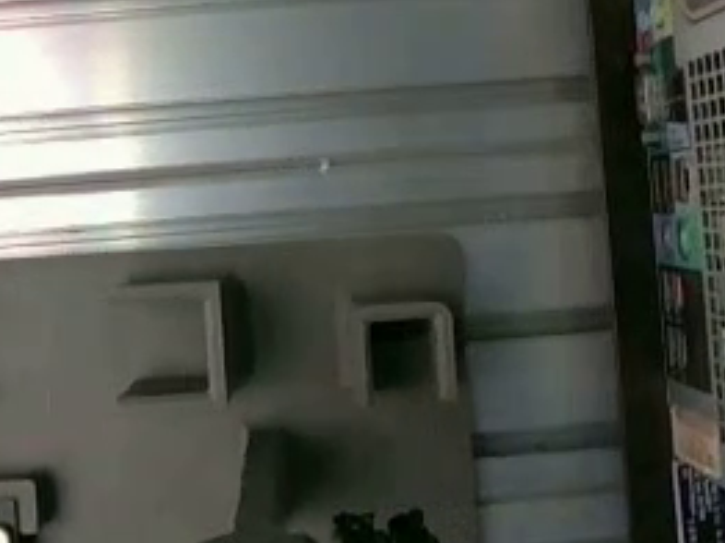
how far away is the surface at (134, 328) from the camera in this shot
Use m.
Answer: 0.364m
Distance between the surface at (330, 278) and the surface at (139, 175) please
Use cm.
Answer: 7.3cm
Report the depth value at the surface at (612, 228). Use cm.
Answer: 36.1cm
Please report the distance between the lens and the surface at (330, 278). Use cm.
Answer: 36.9cm
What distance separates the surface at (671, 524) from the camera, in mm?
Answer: 368mm
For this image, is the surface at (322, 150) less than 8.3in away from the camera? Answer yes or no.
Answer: no
